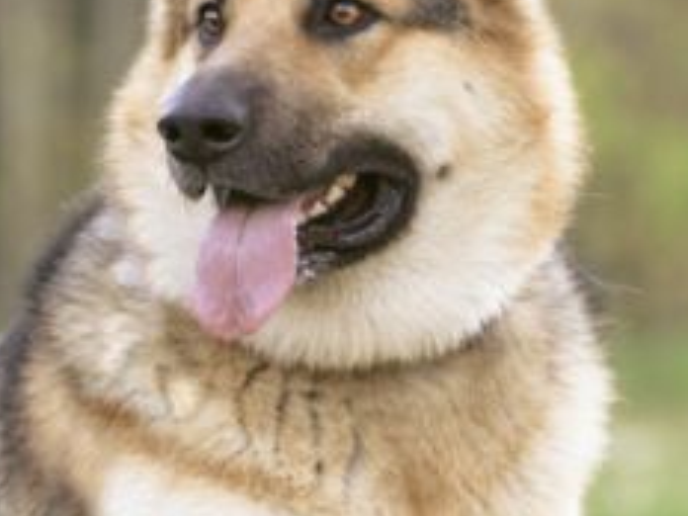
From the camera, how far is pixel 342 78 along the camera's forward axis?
137 inches

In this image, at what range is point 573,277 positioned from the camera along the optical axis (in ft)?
12.9

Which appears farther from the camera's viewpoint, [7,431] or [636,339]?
[636,339]

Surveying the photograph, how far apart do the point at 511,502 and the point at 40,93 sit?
25427 mm

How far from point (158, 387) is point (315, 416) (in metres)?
0.23

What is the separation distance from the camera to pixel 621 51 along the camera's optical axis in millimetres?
29622

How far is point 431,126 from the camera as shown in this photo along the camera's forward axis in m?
3.55

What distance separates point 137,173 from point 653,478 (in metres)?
12.4

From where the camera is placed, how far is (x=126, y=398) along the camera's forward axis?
11.6 ft

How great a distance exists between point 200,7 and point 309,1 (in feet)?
0.65

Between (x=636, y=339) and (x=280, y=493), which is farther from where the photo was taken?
(x=636, y=339)

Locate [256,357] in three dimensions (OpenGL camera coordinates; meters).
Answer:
(-0.12, -0.14, -3.52)

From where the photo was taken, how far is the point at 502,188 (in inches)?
143

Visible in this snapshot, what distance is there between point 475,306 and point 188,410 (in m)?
0.44

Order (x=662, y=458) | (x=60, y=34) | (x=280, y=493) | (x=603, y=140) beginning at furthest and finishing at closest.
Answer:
(x=60, y=34)
(x=603, y=140)
(x=662, y=458)
(x=280, y=493)

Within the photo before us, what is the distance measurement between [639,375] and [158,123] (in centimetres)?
2065

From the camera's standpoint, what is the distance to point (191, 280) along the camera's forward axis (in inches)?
140

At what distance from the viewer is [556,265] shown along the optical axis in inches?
152

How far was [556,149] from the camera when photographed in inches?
146

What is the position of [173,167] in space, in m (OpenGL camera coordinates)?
(-0.23, 0.12, -3.43)

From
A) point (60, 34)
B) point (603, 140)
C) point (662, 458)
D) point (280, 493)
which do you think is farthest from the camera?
point (60, 34)

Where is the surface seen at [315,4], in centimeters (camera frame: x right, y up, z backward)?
(-4, 36, -354)

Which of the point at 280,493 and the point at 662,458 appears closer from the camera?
the point at 280,493
